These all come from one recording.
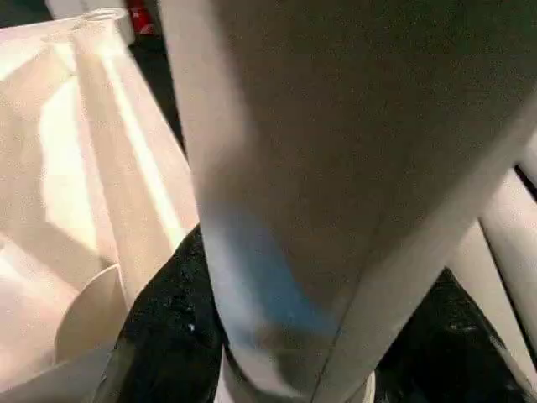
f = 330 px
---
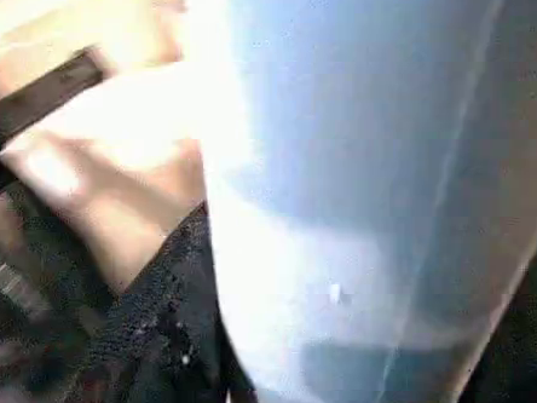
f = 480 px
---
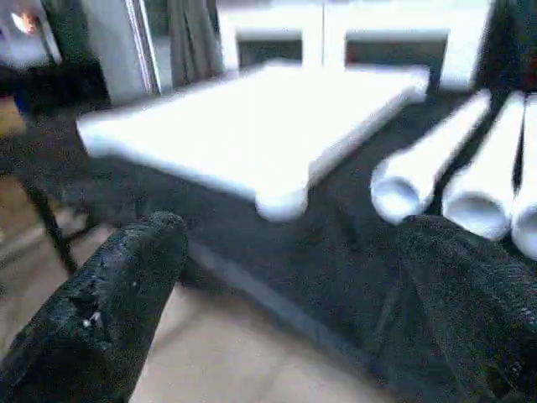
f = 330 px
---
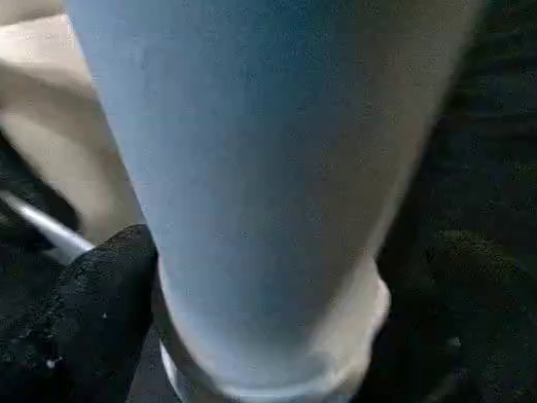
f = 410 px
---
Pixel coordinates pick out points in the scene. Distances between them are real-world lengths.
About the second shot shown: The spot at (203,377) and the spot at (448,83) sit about 6 cm from each other.
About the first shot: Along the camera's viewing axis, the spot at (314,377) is 7 cm out.
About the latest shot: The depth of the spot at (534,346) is 7 cm.
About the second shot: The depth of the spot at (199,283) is 8 cm.
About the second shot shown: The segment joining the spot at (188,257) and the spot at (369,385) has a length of 3 cm.
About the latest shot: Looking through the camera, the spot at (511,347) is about 7 cm away.
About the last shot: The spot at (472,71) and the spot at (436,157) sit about 8 cm from each other.
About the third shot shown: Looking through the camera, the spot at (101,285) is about 6 cm away.
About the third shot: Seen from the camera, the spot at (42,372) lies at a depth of 5 cm.
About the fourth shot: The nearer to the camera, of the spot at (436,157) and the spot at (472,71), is the spot at (436,157).
